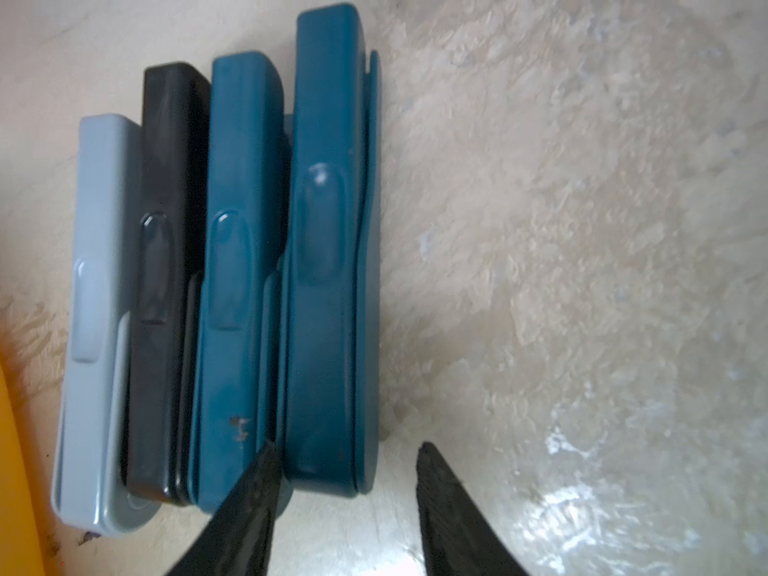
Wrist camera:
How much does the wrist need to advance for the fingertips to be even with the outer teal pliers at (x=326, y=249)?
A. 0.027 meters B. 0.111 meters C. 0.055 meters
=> A. 0.027 meters
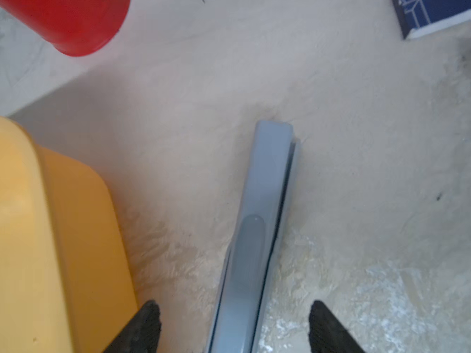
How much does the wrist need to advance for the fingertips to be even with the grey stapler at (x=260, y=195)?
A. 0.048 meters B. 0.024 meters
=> A. 0.048 meters
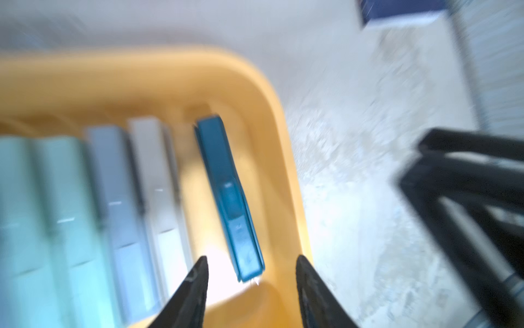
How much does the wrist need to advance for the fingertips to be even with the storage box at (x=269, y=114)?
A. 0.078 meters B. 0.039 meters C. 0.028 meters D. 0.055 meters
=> A. 0.078 meters
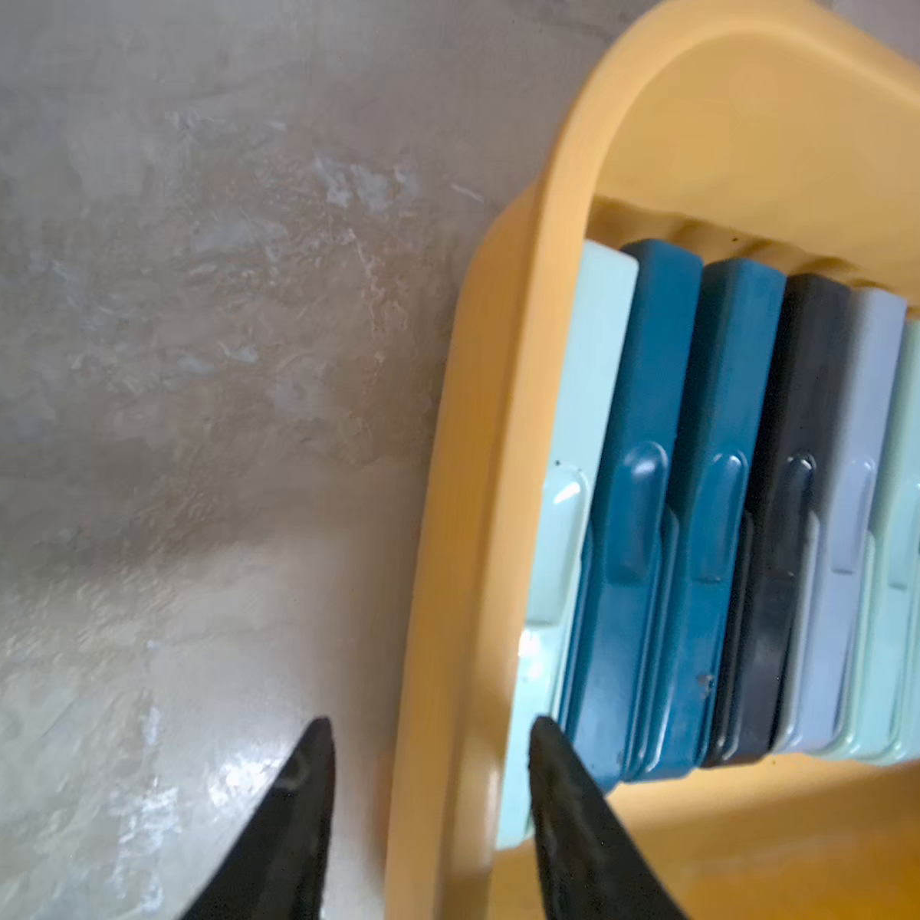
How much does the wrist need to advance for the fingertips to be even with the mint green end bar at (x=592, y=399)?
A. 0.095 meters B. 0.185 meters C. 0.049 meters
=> C. 0.049 meters
